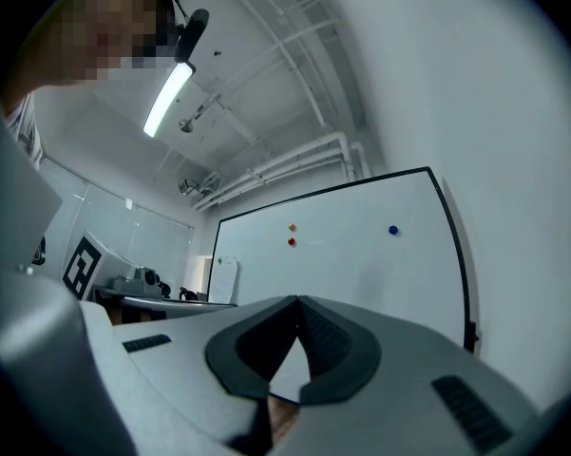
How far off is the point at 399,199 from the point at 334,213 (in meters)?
0.25

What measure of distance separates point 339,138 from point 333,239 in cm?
135.2

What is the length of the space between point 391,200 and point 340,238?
234 millimetres

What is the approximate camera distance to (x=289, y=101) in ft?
5.42

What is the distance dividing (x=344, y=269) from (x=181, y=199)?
3.63m

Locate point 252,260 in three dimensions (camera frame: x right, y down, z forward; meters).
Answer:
(-0.161, 0.158, 0.680)

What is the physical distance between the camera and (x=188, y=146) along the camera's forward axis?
242.3 cm

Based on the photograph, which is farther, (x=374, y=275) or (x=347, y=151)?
(x=347, y=151)

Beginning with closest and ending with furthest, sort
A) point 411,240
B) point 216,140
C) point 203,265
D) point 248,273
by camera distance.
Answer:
point 411,240
point 248,273
point 216,140
point 203,265

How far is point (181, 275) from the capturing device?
2629 mm

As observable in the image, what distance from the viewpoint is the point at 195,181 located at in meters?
2.94

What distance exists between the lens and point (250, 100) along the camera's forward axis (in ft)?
5.43

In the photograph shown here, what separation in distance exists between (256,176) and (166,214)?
2229 mm

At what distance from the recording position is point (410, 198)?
396 millimetres

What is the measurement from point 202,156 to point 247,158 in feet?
3.39

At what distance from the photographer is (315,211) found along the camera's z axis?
0.59 meters

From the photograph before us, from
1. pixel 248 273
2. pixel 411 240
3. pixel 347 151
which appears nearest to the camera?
pixel 411 240

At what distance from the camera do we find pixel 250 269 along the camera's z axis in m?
0.67

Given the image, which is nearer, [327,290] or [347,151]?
[327,290]

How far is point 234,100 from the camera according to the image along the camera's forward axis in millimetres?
1643

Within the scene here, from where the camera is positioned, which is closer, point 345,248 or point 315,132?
point 345,248

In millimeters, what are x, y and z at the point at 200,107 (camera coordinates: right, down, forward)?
(-965, -1335, 1210)

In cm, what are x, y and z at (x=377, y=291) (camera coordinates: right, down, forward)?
(28.2, 19.7, 37.2)
